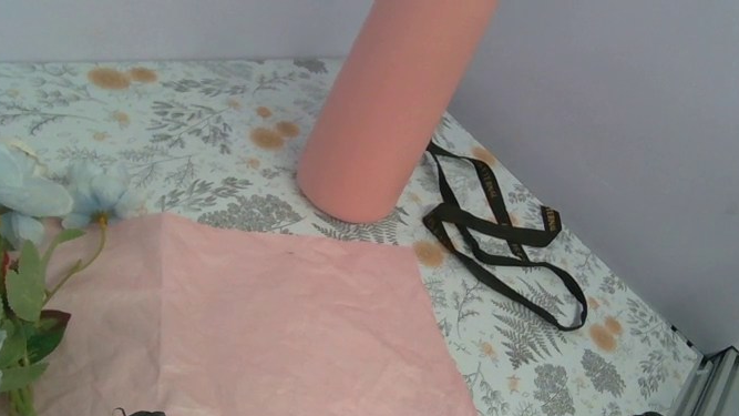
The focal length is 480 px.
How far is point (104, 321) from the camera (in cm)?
35.5
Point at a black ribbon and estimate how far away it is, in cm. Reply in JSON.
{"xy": [522, 237], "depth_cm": 66.5}
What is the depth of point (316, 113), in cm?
66.0
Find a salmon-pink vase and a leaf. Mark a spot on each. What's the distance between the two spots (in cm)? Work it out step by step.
Salmon-pink vase: pixel (414, 47), depth ≈ 40.1 cm
Leaf: pixel (19, 376), depth ≈ 26.9 cm
Difference in the image plane ≈ 33.7 cm
Depth difference = 40.1 - 26.9 = 13.2 cm
Straight-line distance = sqrt(difference in the image plane^2 + depth difference^2) = sqrt(33.7^2 + 13.2^2) = 36.2 cm
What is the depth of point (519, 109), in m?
0.83
